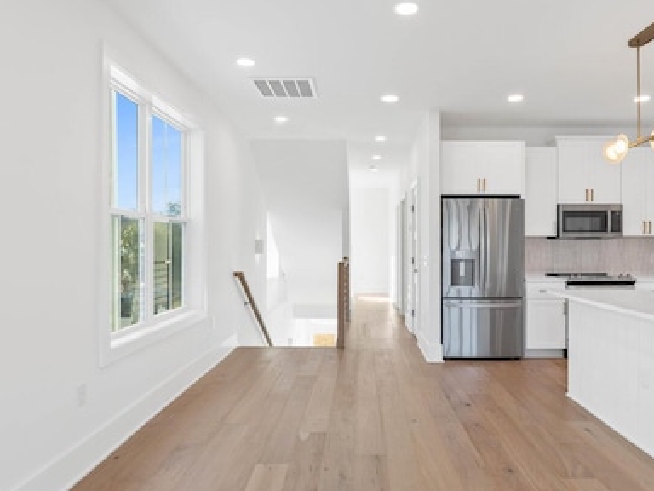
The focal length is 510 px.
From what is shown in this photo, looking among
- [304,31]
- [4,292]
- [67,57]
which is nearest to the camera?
[4,292]

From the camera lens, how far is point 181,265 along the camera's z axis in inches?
191

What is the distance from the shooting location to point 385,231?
12.4 metres

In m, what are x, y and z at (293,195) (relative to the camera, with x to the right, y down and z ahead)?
(-0.51, -0.81, 8.22)

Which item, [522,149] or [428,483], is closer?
[428,483]

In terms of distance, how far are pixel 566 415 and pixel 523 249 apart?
2231mm

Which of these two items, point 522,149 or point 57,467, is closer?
point 57,467

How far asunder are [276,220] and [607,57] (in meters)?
6.23

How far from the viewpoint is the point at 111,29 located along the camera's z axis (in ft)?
10.5

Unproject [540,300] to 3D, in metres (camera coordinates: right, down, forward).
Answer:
(2.36, 0.61, 5.47)

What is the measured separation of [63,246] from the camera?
2735 mm

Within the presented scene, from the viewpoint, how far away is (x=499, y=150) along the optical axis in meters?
5.49

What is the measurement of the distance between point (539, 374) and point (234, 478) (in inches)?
130

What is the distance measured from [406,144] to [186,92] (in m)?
3.50

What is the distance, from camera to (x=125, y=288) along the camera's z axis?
374 centimetres

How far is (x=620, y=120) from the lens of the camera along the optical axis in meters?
5.59

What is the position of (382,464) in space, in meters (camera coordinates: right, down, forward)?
(0.32, 1.24, 2.90)

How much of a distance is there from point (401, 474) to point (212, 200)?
337 cm

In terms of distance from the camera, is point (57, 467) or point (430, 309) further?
point (430, 309)

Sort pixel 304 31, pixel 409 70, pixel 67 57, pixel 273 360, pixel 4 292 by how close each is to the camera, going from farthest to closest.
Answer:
pixel 273 360, pixel 409 70, pixel 304 31, pixel 67 57, pixel 4 292

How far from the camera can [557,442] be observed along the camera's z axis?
10.3 feet

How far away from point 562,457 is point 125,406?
2.73 m

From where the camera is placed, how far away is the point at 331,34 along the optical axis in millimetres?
3423
